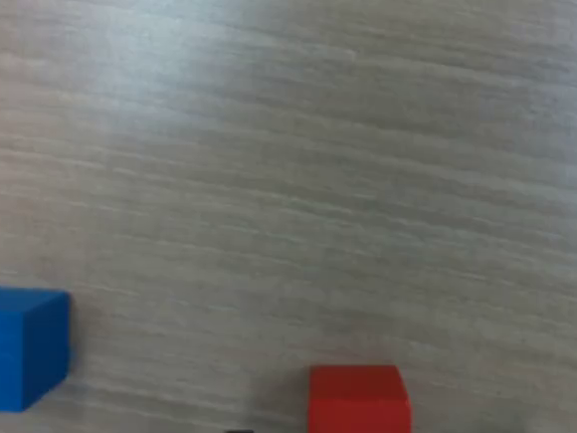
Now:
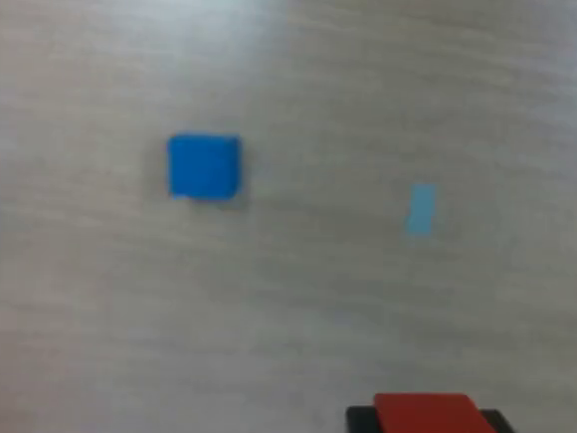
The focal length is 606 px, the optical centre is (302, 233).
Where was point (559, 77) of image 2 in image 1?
[563, 217]
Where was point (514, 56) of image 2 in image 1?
[491, 184]
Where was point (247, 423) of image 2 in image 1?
out of view
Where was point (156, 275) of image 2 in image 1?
out of view
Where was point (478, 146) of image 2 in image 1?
[440, 321]
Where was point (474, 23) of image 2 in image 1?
[426, 134]
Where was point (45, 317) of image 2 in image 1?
out of view
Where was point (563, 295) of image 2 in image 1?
out of view
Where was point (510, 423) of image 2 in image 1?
out of view
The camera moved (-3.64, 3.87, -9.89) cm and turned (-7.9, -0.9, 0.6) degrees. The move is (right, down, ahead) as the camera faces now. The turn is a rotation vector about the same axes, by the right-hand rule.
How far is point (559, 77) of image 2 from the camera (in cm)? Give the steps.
In image 1: (563, 217)
Lens distortion: small
Without the rotation = (563, 217) rotated by (7.9, 0.9, -0.6) degrees = (577, 129)
Parallax in y = 129 - 77 = 52 px
Pixels from centre = 129 - 233 = -104 px
Depth = (focal length × move down - pixels from centre × move ahead) / parallax = (606 × 3.87 - (-104) × (-9.89)) / 52 = (2345.22 - 1028.56) / 52 = 1316.66 / 52 = 25.3 cm
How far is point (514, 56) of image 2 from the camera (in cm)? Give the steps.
In image 1: (491, 184)
Lens distortion: small
Without the rotation = (491, 184) rotated by (7.9, 0.9, -0.6) degrees = (505, 96)
Parallax in y = 96 - 56 = 40 px
Pixels from centre = 96 - 233 = -137 px
Depth = (focal length × move down - pixels from centre × move ahead) / parallax = (606 × 3.87 - (-137) × (-9.89)) / 40 = (2345.22 - 1354.93) / 40 = 990.29 / 40 = 24.8 cm
